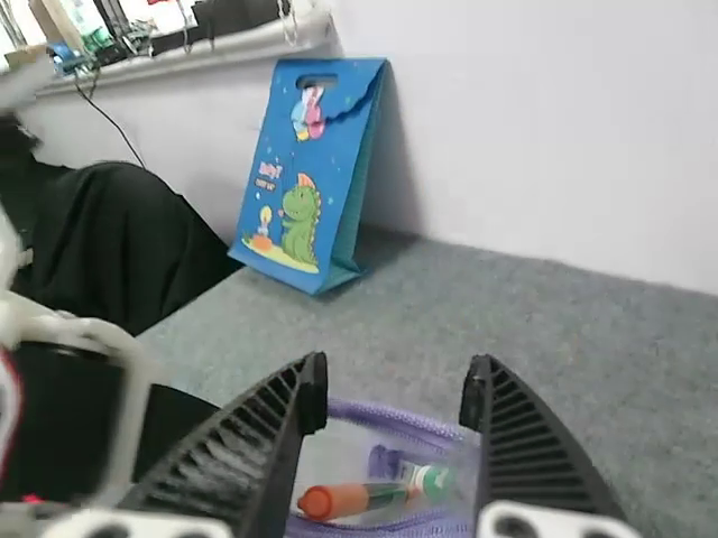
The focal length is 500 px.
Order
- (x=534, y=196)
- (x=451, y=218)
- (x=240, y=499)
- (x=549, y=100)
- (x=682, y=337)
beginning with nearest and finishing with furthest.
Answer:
(x=240, y=499)
(x=682, y=337)
(x=549, y=100)
(x=534, y=196)
(x=451, y=218)

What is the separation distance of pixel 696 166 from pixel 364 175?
31.0 centimetres

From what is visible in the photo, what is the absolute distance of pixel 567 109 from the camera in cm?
43.8

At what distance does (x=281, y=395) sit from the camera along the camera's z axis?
11.1cm

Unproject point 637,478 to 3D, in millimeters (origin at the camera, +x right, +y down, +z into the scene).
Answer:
(167, 130, 316)

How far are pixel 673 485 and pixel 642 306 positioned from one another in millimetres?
175

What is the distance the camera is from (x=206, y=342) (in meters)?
0.570

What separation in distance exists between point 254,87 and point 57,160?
4.603ft

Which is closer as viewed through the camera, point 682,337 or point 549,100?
point 682,337

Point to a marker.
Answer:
(353,495)

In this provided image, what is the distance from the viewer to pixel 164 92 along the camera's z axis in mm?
951

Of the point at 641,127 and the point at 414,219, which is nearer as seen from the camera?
the point at 641,127

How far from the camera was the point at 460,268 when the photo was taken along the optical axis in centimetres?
55.9

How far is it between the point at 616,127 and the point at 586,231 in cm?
10.5

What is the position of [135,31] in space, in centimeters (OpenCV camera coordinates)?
(-49.7, -50.3, 107.2)

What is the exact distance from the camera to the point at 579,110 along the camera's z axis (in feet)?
1.414

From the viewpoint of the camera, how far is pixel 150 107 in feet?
3.360

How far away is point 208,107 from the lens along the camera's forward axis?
872 mm
